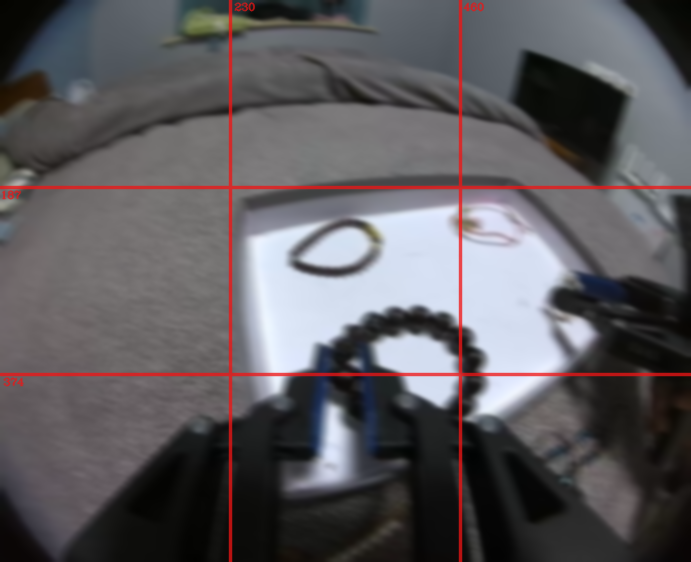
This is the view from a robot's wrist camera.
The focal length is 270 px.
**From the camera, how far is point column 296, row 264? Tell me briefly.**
The depth is 18.4cm.

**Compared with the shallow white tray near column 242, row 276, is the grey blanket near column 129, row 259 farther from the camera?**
Yes

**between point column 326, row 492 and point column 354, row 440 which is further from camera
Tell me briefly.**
point column 354, row 440

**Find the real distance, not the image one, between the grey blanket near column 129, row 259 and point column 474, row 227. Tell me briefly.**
Looks like 32.0cm.

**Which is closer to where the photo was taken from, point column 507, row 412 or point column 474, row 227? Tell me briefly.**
Looks like point column 507, row 412.

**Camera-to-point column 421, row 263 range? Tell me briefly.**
Looks like 19.5cm.

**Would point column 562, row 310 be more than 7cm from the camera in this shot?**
Yes

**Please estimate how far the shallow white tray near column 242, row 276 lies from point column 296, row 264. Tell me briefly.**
Somewhere around 4.4cm.

